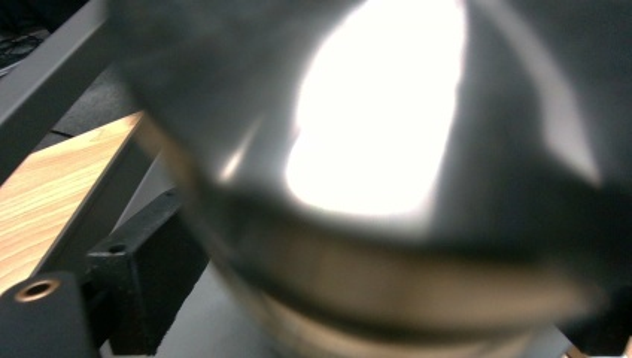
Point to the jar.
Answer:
(373, 149)

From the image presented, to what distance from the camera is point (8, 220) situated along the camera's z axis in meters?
0.245

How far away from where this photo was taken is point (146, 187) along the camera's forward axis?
257 millimetres

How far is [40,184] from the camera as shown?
265 mm

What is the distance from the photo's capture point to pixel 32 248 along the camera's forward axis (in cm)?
23.2

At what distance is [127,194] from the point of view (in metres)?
0.248
